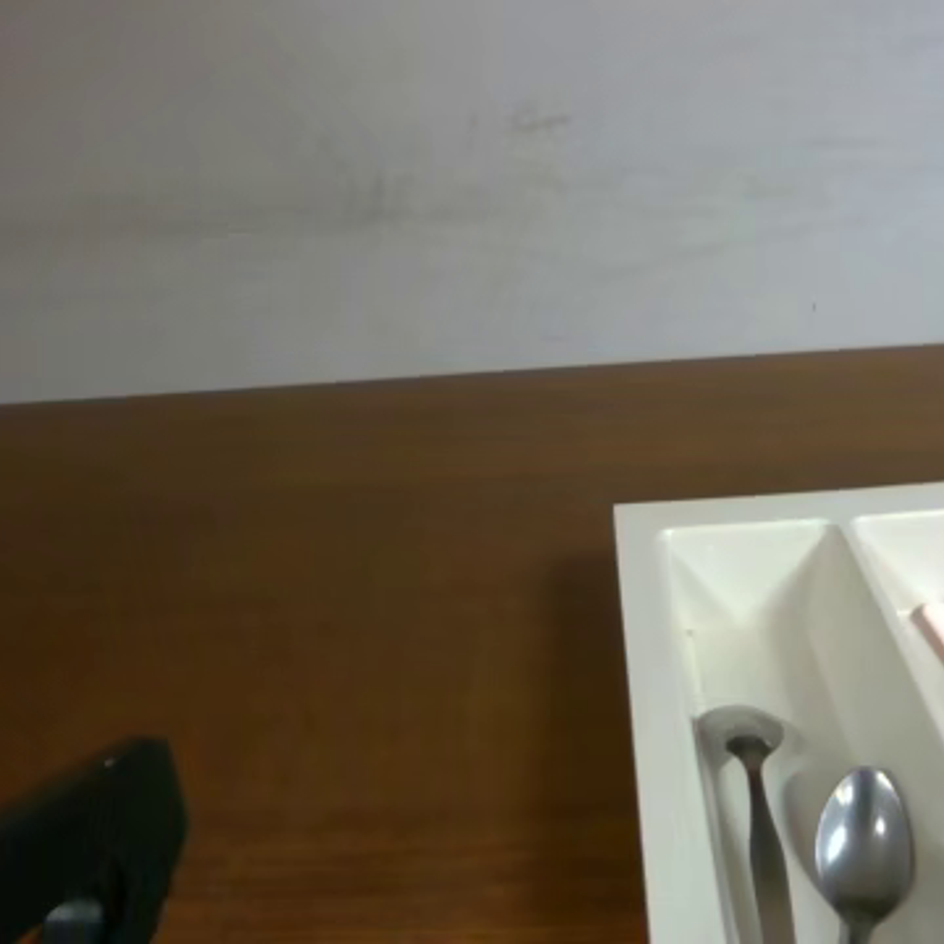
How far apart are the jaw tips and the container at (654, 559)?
Around 24.0 centimeters.
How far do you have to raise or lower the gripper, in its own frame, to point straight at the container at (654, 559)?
10.5 centimeters down.
